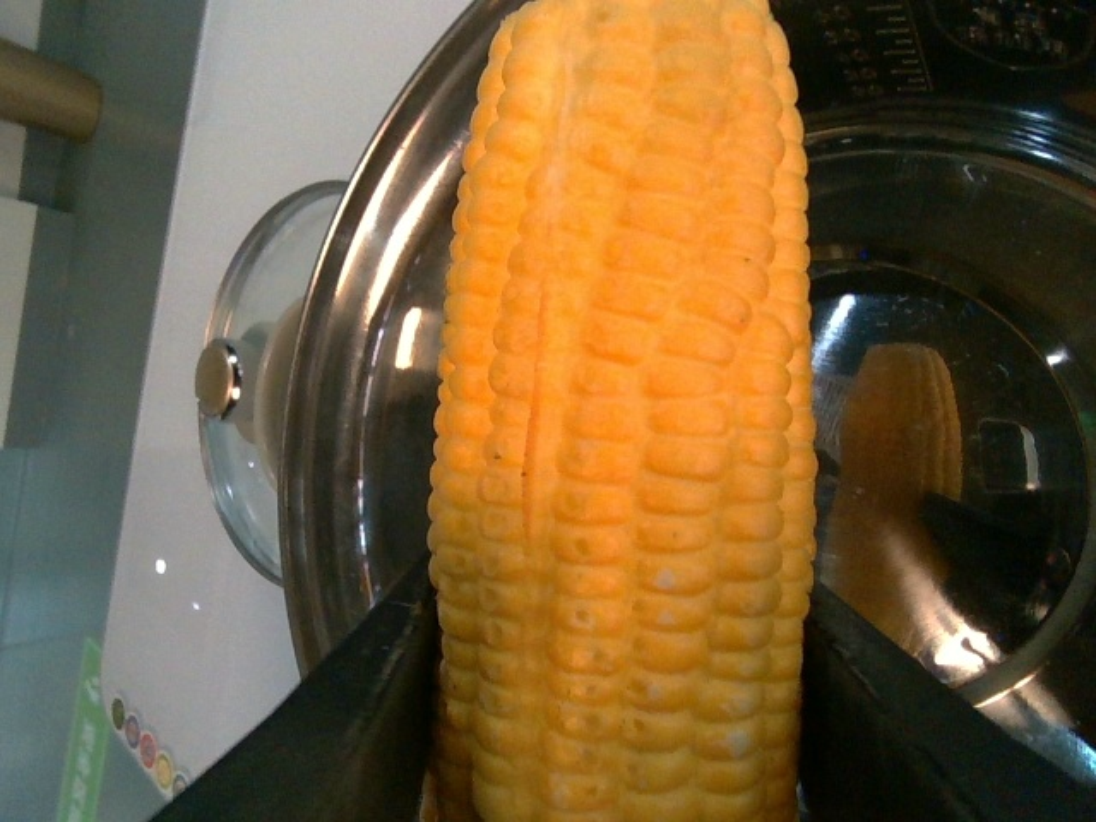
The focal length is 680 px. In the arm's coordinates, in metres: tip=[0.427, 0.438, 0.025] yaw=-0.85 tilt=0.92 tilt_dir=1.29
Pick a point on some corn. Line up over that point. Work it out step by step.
Corn: pixel (625, 427)
Spot straight below the gripper: (602, 572)
Offset right in the picture ≈ 0.019 m
Offset up in the picture ≈ 0.015 m
Picture right, in the arm's axes = (cos(yaw), sin(yaw)) = (cos(-0.85), sin(-0.85)) = (0.660, -0.751)
Picture up, in the arm's axes = (-sin(yaw), cos(yaw)) = (0.751, 0.660)
Move = offset right × picture right + offset up × picture up = 0.019 × (0.660, -0.751) + 0.015 × (0.751, 0.660) = (0.024, -0.004) m
New position = tip + move = (0.427, 0.438) + (0.024, -0.004) = (0.451, 0.434) m
Length of the move = √(0.024² + (-0.004)²) = 0.024 m
Lined up before the move (within 0.02 m)? 0.024 ≥ 0.02, so no
